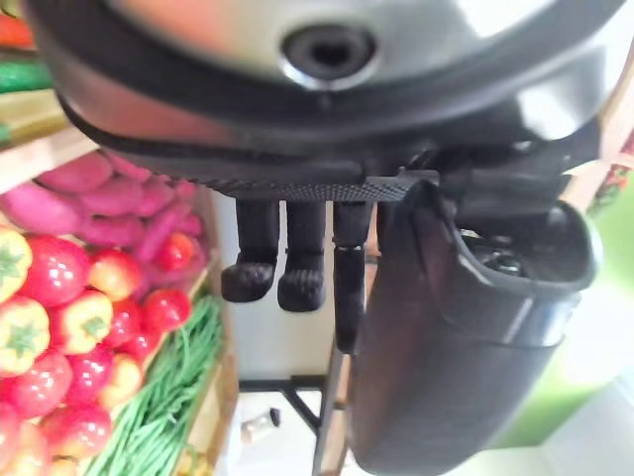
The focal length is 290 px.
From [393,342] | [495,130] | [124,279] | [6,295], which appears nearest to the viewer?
[495,130]

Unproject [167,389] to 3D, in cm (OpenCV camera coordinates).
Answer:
(-32.8, 27.1, 59.2)

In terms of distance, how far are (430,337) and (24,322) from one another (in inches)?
15.28

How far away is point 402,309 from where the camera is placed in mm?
66

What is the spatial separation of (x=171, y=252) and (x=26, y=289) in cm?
22.6

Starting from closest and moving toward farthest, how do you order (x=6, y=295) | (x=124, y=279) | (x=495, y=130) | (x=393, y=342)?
(x=495, y=130)
(x=393, y=342)
(x=6, y=295)
(x=124, y=279)

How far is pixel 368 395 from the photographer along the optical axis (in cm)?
8.0

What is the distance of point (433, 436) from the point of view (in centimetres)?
7.6

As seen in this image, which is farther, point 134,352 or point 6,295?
point 134,352

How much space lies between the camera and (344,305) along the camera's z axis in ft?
0.472

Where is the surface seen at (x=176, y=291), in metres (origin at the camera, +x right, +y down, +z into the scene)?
(-0.274, 0.065, 0.522)

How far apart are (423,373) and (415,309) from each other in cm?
1.5

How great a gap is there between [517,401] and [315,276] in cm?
9.9

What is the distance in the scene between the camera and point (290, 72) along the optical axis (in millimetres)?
44

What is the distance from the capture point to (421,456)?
81 mm

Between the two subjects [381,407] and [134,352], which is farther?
[134,352]

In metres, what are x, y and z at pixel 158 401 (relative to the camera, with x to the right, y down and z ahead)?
(-0.331, 0.281, 0.566)

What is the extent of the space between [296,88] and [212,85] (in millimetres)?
13

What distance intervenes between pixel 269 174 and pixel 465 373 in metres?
0.058

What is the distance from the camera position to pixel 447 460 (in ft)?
0.260

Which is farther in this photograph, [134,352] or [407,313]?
[134,352]

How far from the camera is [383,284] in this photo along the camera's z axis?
7.2 cm

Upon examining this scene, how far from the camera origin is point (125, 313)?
0.438m
